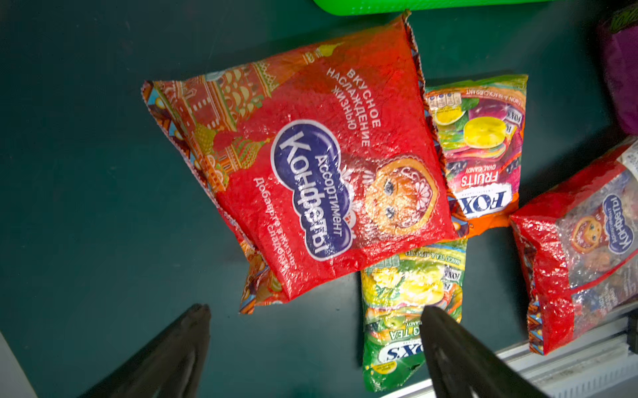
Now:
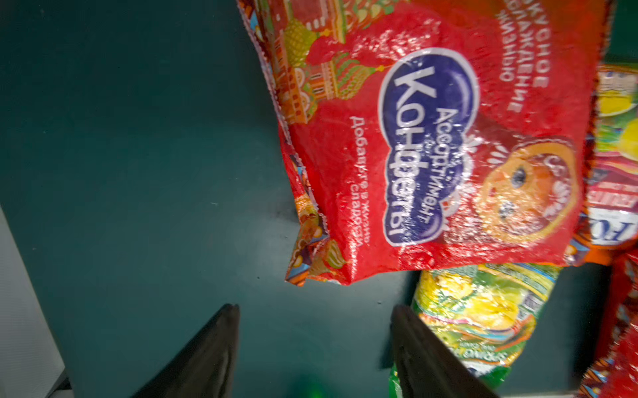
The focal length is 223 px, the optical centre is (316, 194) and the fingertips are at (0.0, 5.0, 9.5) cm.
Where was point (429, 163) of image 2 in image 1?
[325, 193]
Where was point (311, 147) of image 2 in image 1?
[233, 205]
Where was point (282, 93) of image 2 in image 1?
[204, 172]
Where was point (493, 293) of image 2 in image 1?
[417, 275]
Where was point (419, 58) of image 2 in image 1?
[290, 128]
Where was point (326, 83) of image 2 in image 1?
[231, 160]
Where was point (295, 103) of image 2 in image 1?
[214, 178]
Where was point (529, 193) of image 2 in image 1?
[400, 196]
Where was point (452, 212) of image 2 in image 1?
[354, 223]
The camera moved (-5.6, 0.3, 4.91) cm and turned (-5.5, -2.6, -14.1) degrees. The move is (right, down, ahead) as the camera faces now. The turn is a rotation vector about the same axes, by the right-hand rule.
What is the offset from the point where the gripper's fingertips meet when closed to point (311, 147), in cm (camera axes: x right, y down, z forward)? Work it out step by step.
Same point in image 1: (233, 205)
Lens distortion: small
Without the rotation = (233, 205) rotated by (5.5, 2.6, 14.1) degrees = (246, 165)
Parallax in x = 246 − 311 = -65 px
Pixels from centre = 246 − 316 = -70 px
Depth = (focal length × move right − pixels from centre × move ahead) / parallax = (223 × (-5.6) − (-70) × 4.91) / (-65) = (-1248.8 − (-343.7)) / (-65) = -905.1 / (-65) = 13.9 cm
Right of the camera = (x − centre x) × depth / focal length = (311 − 316) × 13.9 / 223 = -0.3 cm
Down from the camera = (y − centre y) × depth / focal length = (147 − 194) × 13.9 / 223 = -2.9 cm
Offset = (right, down, depth) − fingertips = (-0.3, -2.9, 13.9) − (0.0, 5.0, 9.5) = (-0.3, -7.9, 4.4) cm
Is that point where the fingertips would close? no
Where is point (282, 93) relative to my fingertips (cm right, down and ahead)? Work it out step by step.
Same point in image 1: (204, 172)
Lens distortion: small
Without the rotation = (204, 172) rotated by (5.5, 2.6, 14.1) degrees = (226, 125)
Parallax in x = 226 − 282 = -56 px
Pixels from centre = 226 − 316 = -90 px
Depth = (focal length × move right − pixels from centre × move ahead) / parallax = (223 × (-5.6) − (-90) × 4.91) / (-56) = (-1248.8 − (-441.9)) / (-56) = -806.9 / (-56) = 14.4 cm
Right of the camera ≈ -2.2 cm
Down from the camera ≈ -6.1 cm
Offset = (right, down, depth) − fingertips = (-2.2, -6.1, 14.4) − (0.0, 5.0, 9.5) = (-2.2, -11.1, 4.9) cm
Is that point where the fingertips would close? no
